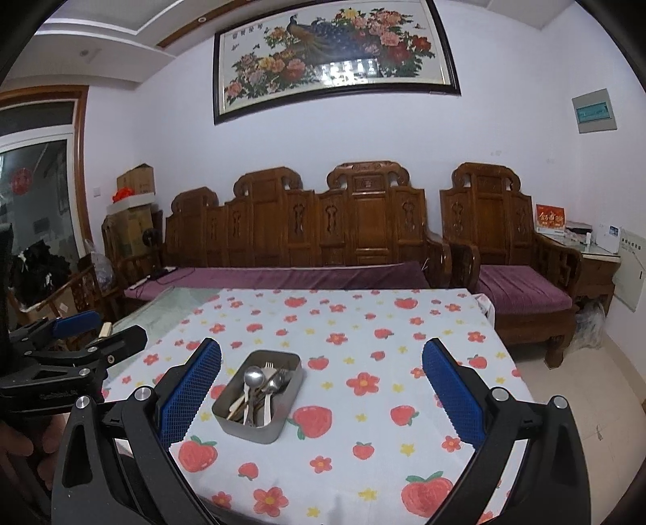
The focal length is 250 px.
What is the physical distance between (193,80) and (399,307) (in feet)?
7.760

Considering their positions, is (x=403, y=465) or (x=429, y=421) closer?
(x=403, y=465)

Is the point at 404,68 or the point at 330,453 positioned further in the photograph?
the point at 404,68

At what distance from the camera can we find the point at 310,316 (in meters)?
0.772

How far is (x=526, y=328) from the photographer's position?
82.4cm

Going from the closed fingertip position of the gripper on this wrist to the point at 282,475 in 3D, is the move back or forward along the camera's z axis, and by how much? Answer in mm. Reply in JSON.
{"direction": "forward", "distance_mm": 159}

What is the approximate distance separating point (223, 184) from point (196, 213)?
33.2 centimetres

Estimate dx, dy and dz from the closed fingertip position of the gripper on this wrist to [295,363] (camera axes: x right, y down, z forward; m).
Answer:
(-0.059, 0.164, 0.395)

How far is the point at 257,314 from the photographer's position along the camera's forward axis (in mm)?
810

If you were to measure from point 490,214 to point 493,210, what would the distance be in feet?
0.112

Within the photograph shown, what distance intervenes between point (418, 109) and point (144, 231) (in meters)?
2.333

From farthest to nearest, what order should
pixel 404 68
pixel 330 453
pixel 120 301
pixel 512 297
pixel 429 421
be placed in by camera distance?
pixel 120 301, pixel 404 68, pixel 512 297, pixel 429 421, pixel 330 453

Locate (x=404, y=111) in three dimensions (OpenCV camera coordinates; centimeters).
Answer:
(53.2, -102.6, 128.3)

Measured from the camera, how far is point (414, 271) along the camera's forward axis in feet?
4.321

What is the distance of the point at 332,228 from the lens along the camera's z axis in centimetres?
156.0

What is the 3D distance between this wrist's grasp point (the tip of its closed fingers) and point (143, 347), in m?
0.126

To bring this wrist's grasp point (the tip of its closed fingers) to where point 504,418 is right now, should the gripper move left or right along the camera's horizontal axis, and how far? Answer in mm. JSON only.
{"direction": "right", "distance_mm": 57}

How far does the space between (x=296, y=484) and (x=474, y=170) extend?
1707 millimetres

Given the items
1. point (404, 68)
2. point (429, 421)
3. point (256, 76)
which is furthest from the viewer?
point (256, 76)

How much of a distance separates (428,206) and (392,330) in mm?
1091

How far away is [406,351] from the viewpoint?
1.843 ft

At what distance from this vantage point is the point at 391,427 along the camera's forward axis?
364mm

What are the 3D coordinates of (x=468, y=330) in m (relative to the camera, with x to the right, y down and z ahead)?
(0.413, 0.161, 0.595)

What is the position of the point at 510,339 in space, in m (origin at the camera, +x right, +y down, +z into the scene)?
(0.864, 0.307, 0.861)

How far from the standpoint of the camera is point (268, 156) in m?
1.592

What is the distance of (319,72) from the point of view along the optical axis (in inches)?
51.06
